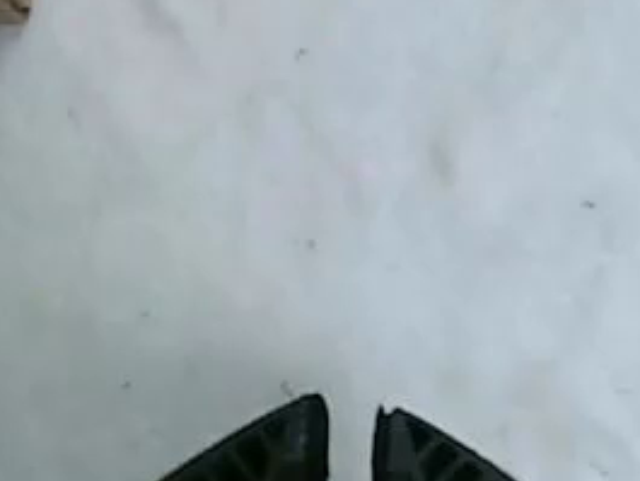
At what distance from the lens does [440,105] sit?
0.155m

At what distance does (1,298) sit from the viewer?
15.6 centimetres

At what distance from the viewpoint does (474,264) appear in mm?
151

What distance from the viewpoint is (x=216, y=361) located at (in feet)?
0.498

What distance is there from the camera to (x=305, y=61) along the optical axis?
157mm

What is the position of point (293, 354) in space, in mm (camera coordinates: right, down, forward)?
(-4, 16, 151)

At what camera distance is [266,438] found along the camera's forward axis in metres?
0.127

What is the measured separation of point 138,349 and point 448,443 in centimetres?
5.0

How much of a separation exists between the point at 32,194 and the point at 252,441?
0.054m

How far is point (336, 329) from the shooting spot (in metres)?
0.151

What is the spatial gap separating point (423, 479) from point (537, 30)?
0.228ft

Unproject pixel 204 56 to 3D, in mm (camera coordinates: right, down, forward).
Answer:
(-16, -26, 159)

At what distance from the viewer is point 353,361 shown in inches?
5.92

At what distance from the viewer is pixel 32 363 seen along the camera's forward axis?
0.506ft

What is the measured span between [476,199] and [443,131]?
1.1 centimetres

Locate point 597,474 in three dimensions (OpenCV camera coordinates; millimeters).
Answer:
(38, 32, 146)
